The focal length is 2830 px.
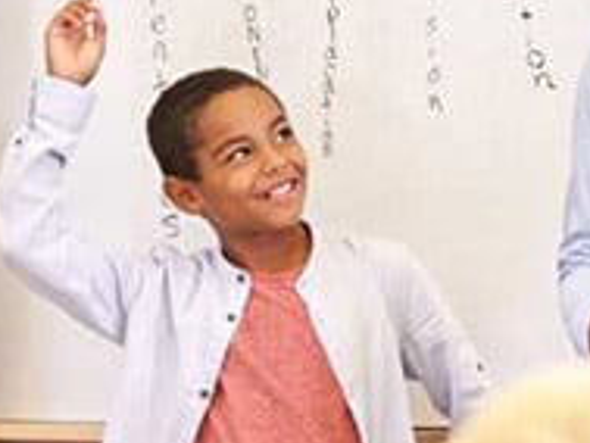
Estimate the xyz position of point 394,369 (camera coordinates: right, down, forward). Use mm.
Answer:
(131, 195, 3721)

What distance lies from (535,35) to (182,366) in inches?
25.8

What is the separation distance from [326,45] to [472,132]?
24 cm

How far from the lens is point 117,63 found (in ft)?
13.2

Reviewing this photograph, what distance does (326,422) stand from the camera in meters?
3.71

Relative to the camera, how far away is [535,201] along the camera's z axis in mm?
3847

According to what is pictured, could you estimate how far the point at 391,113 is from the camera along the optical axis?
3897 mm

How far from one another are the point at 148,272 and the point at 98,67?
0.98 ft

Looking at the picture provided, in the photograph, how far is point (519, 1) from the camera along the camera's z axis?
12.6 ft

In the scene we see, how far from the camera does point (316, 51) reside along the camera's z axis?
392 centimetres

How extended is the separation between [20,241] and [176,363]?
0.85 feet

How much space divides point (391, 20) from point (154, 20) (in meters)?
0.34

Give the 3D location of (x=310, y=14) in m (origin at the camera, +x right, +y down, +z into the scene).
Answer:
(0.02, -0.29, 3.92)

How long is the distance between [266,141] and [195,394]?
13.6 inches

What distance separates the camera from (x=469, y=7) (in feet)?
12.7

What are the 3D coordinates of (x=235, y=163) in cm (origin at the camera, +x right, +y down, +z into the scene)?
(-8, -8, 371)

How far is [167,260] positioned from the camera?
3.82 m

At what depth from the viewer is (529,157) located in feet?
12.6
